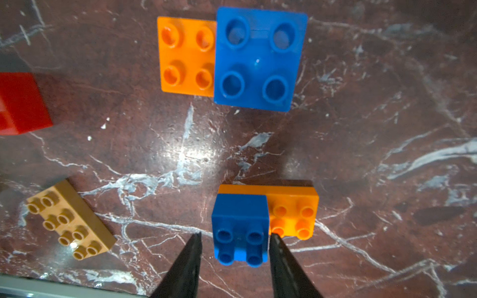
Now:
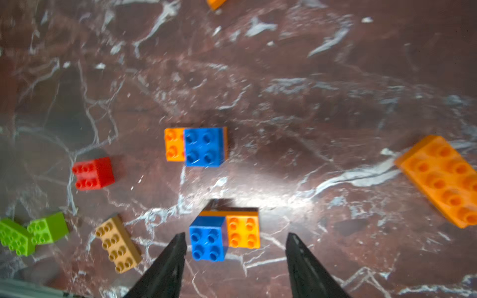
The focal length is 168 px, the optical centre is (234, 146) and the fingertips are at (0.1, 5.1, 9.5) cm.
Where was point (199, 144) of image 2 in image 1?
[255, 52]
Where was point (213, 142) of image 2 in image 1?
[296, 49]
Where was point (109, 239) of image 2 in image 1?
[55, 216]
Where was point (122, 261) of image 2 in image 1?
[83, 245]
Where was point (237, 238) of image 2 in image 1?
[284, 225]
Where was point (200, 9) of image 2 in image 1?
out of view
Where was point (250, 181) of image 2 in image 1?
[309, 144]
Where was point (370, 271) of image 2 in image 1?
[434, 263]
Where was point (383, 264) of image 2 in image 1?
[455, 256]
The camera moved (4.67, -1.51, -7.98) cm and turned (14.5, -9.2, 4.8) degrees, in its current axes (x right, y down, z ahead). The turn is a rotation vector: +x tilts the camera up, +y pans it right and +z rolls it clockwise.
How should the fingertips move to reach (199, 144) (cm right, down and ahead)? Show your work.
Same point in image 1: (255, 52)
Lens distortion: small
Corrected for the turn = (255, 52) rotated by (-14.5, 9.2, -4.8) degrees = (274, 98)
Parallax in x = 274 - 199 = 75 px
Pixels from centre = 274 - 234 = 40 px
Depth = (focal length * move right - pixels from centre * move ahead) / parallax = (168 * 4.67 - 40 * (-7.98)) / 75 = (784.56 - (-319.2)) / 75 = 1103.76 / 75 = 14.7 cm
Right of the camera = (x - centre x) * depth / focal length = (199 - 234) * 14.7 / 168 = -3.1 cm
Down from the camera = (y - centre y) * depth / focal length = (144 - 146) * 14.7 / 168 = -0.2 cm
Offset = (right, down, depth) - fingertips = (-3.1, -0.2, 14.7) - (0.1, 5.1, 9.5) = (-3.2, -5.3, 5.2) cm
Would the fingertips close on that exact spot? no
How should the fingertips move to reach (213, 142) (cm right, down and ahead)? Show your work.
Same point in image 1: (296, 49)
Lens distortion: small
Corrected for the turn = (296, 49) rotated by (-14.5, 9.2, -4.8) degrees = (313, 90)
Parallax in x = 313 - 213 = 100 px
Pixels from centre = 313 - 234 = 79 px
Depth = (focal length * move right - pixels from centre * move ahead) / parallax = (168 * 4.67 - 79 * (-7.98)) / 100 = (784.56 - (-630.42)) / 100 = 1414.98 / 100 = 14.1 cm
Right of the camera = (x - centre x) * depth / focal length = (213 - 234) * 14.1 / 168 = -1.8 cm
Down from the camera = (y - centre y) * depth / focal length = (142 - 146) * 14.1 / 168 = -0.3 cm
Offset = (right, down, depth) - fingertips = (-1.8, -0.3, 14.1) - (0.1, 5.1, 9.5) = (-1.9, -5.4, 4.6) cm
Would the fingertips close on that exact spot? no
